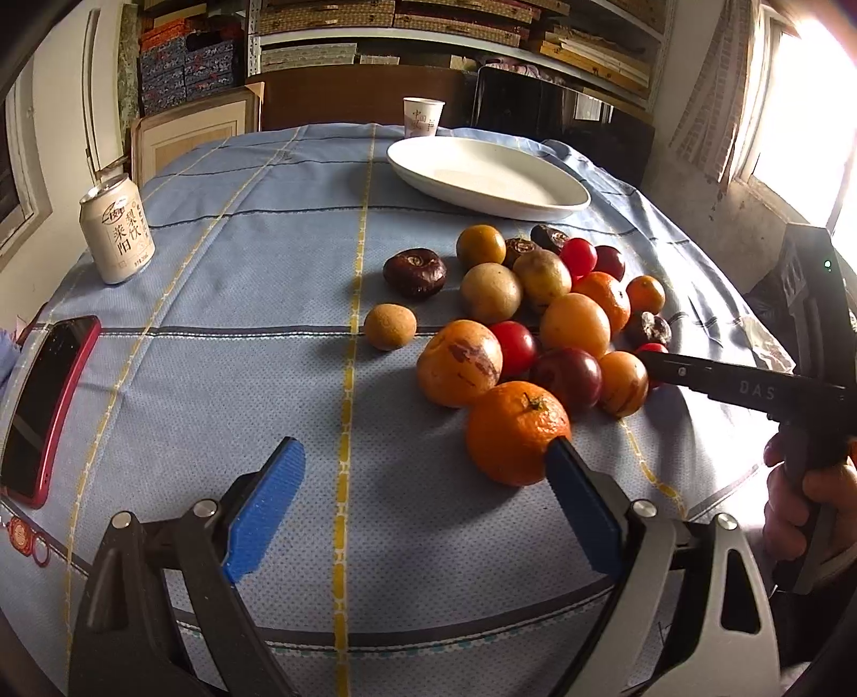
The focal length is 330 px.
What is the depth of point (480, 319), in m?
0.21
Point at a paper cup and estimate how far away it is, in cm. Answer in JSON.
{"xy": [421, 112], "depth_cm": 45.2}
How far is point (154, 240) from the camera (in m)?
0.24
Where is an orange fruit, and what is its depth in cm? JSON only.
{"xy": [513, 422], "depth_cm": 11.9}
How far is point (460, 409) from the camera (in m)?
0.17
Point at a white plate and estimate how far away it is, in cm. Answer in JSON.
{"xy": [477, 175], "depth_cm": 39.8}
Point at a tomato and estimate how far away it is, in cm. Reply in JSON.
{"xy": [578, 255], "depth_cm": 20.7}
